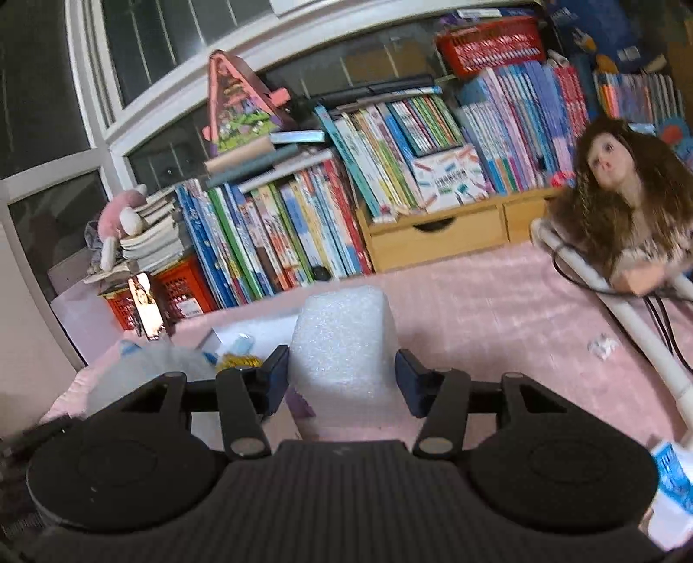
Subtracting the depth of the pink cloth at (x=498, y=295) from that of the red crate at (x=182, y=286) gives 267 mm.
The distance from the camera to the surface at (x=331, y=51) is 652 mm.
The distance from the camera to the surface at (x=330, y=63) is 681 mm.
From the lens, the surface at (x=121, y=123) is about 743 mm away.
The direct distance between the pink cloth at (x=498, y=295) and the red crate at (x=182, y=286) works out to 636 mm.
